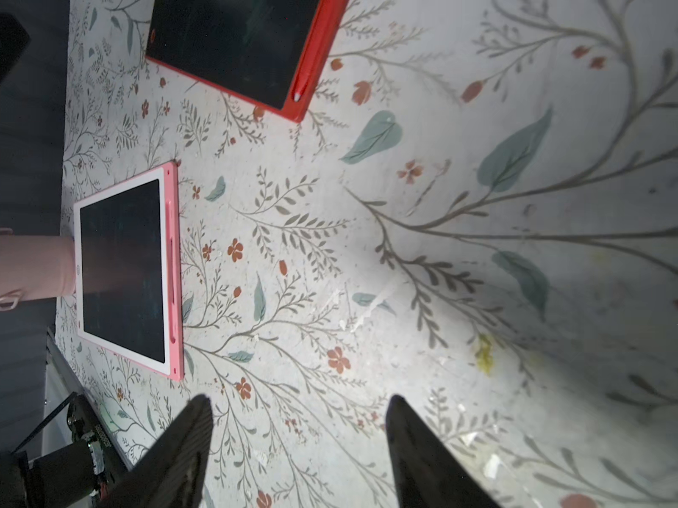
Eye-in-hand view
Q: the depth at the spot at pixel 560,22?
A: 11.4 centimeters.
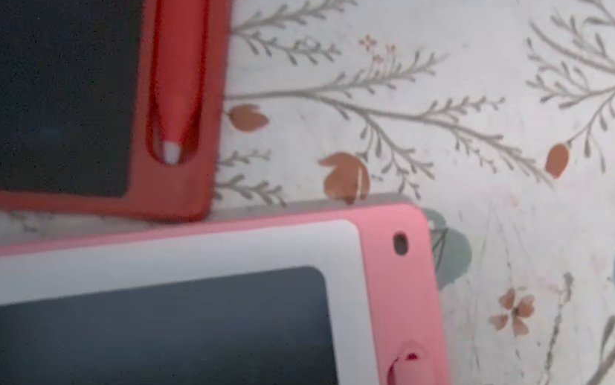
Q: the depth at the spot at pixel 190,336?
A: 11.2 centimeters.
